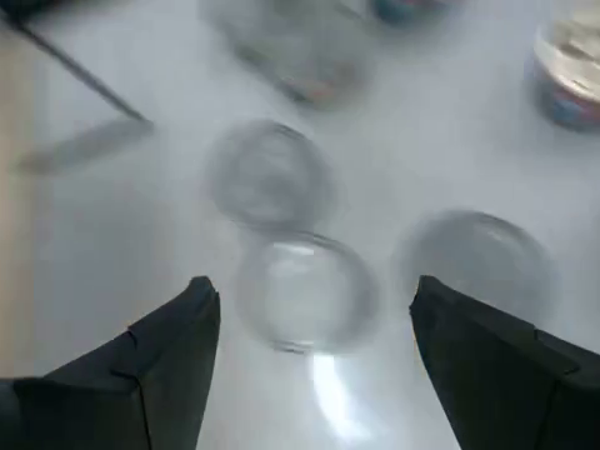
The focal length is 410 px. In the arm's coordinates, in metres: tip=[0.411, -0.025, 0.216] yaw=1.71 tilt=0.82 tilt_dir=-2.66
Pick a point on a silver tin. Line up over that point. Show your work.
Silver tin: pixel (305, 294)
Spot straight below the gripper: (391, 363)
Gap right in the image ≈ -0.048 m
Gap up in the image ≈ 0.044 m
Image right, in the arm's axes = (cos(yaw), sin(yaw)) = (cos(1.71), sin(1.71)) = (-0.139, 0.990)
Image up, in the arm's axes = (-sin(yaw), cos(yaw)) = (-0.990, -0.139)
Move = gap right × image right + gap up × image up = -0.048 × (-0.139, 0.990) + 0.044 × (-0.990, -0.139) = (-0.037, -0.054) m
New position = tip + move = (0.411, -0.025) + (-0.037, -0.054) = (0.374, -0.079) m
Distance to move = √((-0.037)² + (-0.054)²) = 0.065 m
Lined up before the move (within 0.02 m)? 0.065 ≥ 0.02, so no
